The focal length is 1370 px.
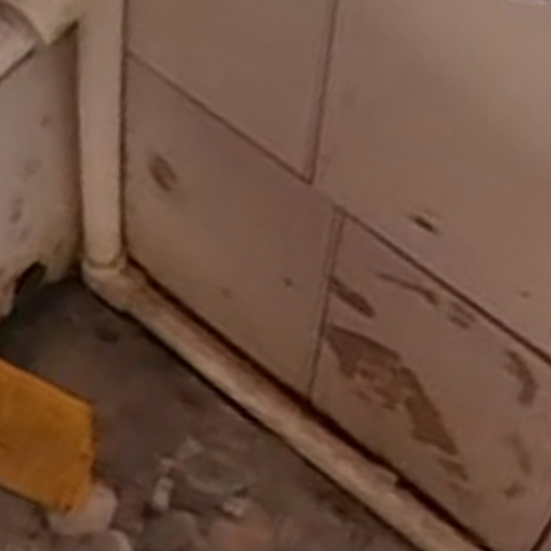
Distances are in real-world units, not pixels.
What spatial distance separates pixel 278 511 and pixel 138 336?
16.6cm

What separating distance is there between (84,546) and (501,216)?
388mm

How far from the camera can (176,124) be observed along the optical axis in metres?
0.837

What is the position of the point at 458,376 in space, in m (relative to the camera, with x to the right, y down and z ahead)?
(0.103, 0.058, 0.791)

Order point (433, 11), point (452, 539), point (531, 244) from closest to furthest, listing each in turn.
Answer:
1. point (433, 11)
2. point (531, 244)
3. point (452, 539)

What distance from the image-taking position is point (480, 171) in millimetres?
661

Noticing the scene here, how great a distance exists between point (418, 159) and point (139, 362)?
14.03 inches

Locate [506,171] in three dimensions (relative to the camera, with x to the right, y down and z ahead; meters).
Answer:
(0.105, -0.047, 0.648)

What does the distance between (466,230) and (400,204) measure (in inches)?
1.71

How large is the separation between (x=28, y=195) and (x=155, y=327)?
0.470ft

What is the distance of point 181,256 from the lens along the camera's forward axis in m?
0.949

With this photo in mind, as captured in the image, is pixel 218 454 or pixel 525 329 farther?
pixel 218 454

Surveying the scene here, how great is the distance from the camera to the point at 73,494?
0.922 m

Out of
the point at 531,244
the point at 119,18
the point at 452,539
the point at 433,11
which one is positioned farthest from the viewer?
the point at 452,539

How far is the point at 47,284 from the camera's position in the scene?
99.6cm

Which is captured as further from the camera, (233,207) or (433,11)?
(233,207)

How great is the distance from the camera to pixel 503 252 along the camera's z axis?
2.259 ft

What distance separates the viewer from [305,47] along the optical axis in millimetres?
721

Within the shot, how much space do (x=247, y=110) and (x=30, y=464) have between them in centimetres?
30.8

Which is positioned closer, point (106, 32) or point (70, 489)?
point (106, 32)

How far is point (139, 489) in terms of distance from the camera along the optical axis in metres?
0.932

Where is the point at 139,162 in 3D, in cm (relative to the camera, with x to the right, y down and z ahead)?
(-8.9, -7.4, 89.9)

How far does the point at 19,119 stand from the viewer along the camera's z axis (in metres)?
0.866
